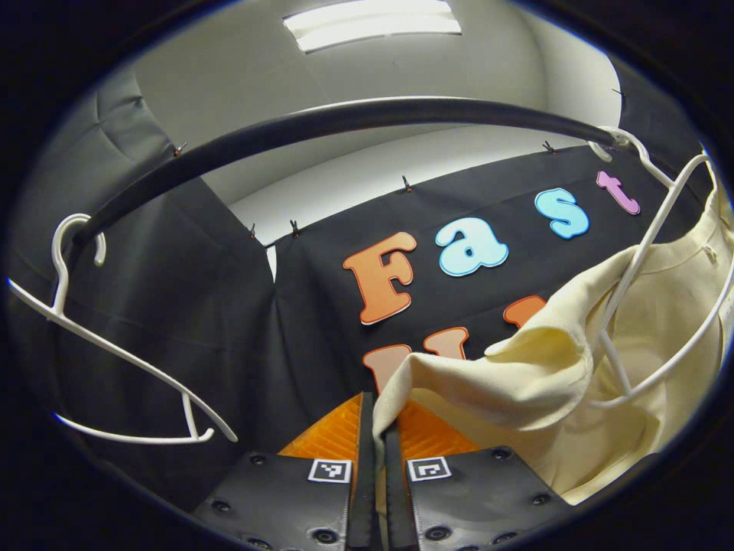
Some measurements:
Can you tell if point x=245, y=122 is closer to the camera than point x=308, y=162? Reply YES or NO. YES
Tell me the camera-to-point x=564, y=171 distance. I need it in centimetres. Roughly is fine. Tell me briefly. The distance from the camera to point x=564, y=171 is 76 cm.
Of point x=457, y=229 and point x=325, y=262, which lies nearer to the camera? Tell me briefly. From the camera's viewpoint, the closer of point x=457, y=229 and point x=325, y=262 is point x=457, y=229.
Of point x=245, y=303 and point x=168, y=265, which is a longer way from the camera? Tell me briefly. Comparing point x=245, y=303 with point x=168, y=265, the object at greater depth is point x=245, y=303.
